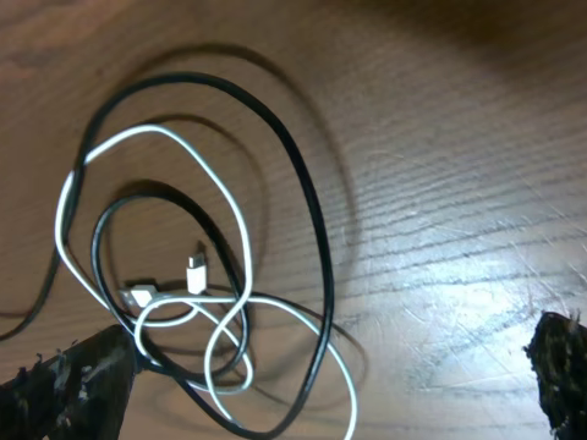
| sideways alignment to the small plug near <196, 270> | Left by 2.7 inches. |
| jaw tips to the small plug near <196, 270> forward along the gripper's pointing direction | 4.3 inches. |
